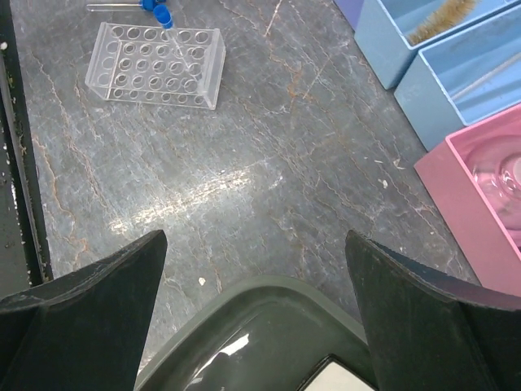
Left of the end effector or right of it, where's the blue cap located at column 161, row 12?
left
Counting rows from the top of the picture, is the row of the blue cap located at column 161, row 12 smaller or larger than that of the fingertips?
smaller
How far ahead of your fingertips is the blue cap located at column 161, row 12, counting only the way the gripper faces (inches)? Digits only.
8.8
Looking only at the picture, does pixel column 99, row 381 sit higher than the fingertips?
no
